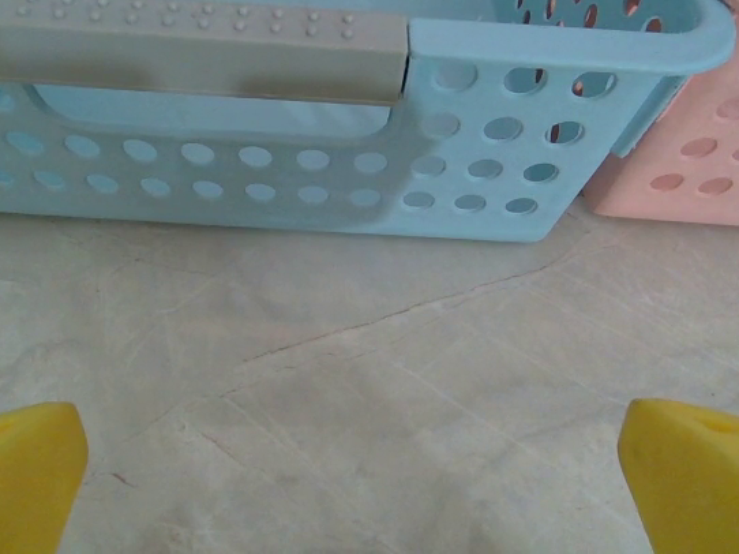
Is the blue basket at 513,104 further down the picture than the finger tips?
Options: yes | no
no
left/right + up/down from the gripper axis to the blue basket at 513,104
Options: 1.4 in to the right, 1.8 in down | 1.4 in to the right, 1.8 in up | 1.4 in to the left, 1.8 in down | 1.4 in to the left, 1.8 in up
1.4 in to the right, 1.8 in up
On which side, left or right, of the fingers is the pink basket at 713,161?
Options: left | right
right
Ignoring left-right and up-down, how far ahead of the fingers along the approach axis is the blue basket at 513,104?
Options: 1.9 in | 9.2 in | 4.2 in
1.9 in
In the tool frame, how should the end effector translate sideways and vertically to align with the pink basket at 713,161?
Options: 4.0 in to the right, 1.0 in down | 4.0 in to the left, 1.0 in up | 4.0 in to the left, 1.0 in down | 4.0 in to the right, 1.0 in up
4.0 in to the right, 1.0 in up
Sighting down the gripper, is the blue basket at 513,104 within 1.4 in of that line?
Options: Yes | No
No
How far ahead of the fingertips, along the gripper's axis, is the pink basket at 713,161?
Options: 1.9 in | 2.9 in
2.9 in
